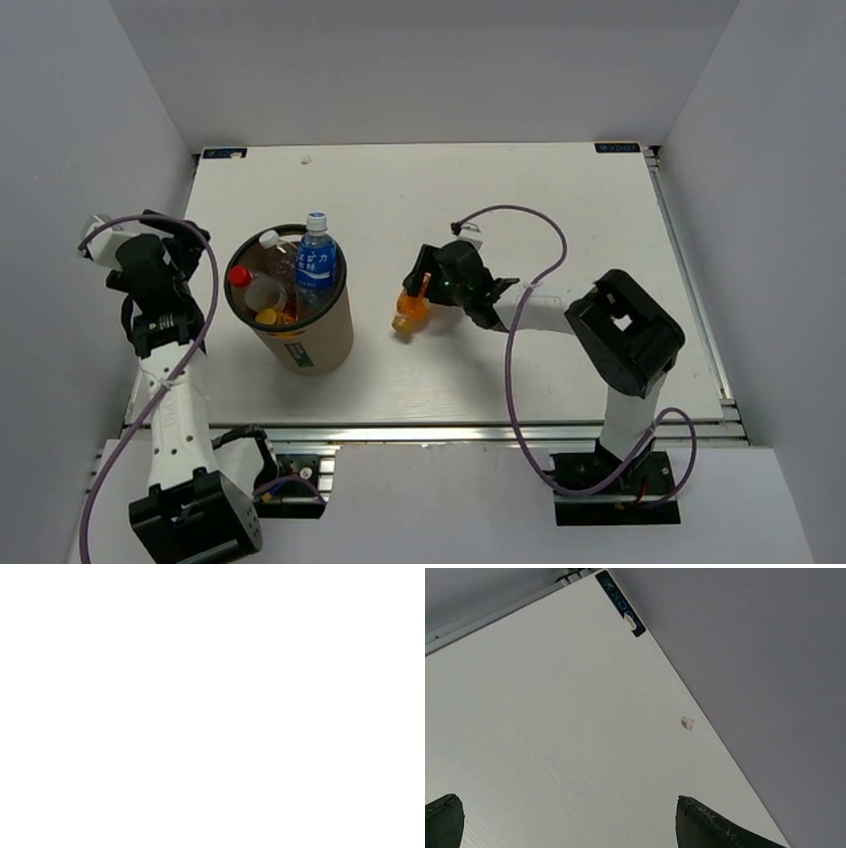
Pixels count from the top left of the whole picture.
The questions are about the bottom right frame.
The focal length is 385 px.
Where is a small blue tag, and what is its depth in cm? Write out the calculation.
Pixel: (620, 604)
Edges: (600, 573), (641, 633)
Size in the image = sqrt((641 - 600)**2 + (633 - 573)**2) = 73 px
Actual size ~ 10.8 cm
Distance = focal length * actual size / size in the image = 385 * 10.8 / 73 = 57.0 cm
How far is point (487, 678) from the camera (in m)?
0.421
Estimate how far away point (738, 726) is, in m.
0.615
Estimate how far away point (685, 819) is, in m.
0.135
